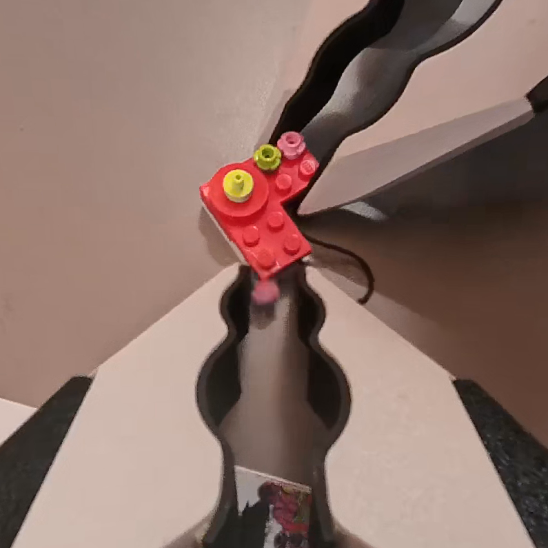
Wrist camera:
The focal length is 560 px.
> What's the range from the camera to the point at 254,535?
Close to 13.1 cm.
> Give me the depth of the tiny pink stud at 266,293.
The camera is 15.1 cm from the tiny pink stud at 266,293.
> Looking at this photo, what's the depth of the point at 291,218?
Estimated at 16.5 cm.
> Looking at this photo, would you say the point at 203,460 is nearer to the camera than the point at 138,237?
Yes.
